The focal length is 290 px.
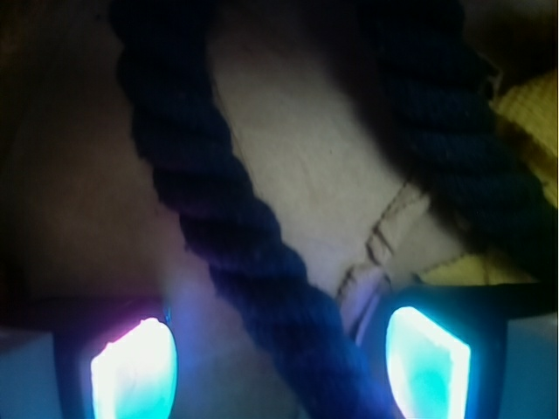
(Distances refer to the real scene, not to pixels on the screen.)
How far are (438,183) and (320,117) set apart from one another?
32 millimetres

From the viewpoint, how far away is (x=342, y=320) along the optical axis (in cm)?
7.1

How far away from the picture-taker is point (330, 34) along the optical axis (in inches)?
2.65

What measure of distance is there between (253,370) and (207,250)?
35 millimetres

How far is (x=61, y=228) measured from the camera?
6.7 centimetres

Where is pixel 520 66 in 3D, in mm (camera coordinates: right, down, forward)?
(69, -40, 69)

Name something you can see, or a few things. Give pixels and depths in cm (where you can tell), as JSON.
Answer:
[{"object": "yellow cloth", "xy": [533, 105], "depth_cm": 5.6}, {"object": "blue rope", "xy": [236, 236]}]

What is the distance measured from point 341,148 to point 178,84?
4.0 cm

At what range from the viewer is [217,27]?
0.066m

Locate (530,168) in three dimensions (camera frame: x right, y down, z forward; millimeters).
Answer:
(62, -11, 61)

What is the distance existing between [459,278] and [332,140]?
5.0 centimetres

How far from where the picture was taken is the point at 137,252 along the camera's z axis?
6.9 centimetres

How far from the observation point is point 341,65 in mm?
69

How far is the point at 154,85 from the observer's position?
5.9 centimetres

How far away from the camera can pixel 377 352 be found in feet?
0.241
